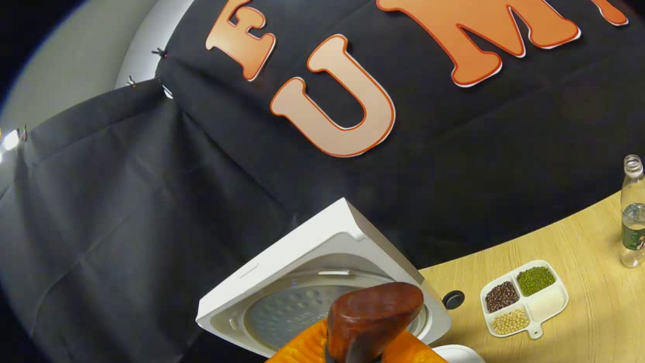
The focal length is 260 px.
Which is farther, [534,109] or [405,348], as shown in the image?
[534,109]

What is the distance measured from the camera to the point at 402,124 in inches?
20.94

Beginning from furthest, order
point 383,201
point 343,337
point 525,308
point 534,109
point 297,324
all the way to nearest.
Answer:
point 383,201 > point 534,109 > point 525,308 > point 297,324 > point 343,337

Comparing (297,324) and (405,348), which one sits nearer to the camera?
(405,348)

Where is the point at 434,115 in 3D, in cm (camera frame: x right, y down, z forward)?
(23.4, -16.5, 48.0)

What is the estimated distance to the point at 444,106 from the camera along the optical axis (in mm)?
459

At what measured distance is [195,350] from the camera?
0.510 meters

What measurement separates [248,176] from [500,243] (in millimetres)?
865

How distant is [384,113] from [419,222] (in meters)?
0.349

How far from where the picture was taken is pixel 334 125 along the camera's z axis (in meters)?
0.620

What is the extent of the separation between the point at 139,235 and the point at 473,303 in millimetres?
900

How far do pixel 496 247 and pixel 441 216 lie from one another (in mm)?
178

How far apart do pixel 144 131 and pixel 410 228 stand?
0.976 m

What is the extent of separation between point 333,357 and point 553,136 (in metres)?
0.585

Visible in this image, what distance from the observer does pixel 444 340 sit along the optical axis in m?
0.364

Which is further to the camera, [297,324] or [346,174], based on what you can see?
[346,174]

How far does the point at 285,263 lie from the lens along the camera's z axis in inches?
6.57

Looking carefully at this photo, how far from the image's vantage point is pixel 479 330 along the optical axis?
0.323 meters

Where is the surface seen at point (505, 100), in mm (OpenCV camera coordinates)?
(359, -199, 382)

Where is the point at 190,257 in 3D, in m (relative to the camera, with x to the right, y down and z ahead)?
(-0.403, 0.246, 0.646)

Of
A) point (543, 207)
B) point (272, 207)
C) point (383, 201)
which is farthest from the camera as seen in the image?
point (272, 207)

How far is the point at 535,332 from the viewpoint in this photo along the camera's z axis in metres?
0.216

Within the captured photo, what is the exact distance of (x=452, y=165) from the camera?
0.516 meters
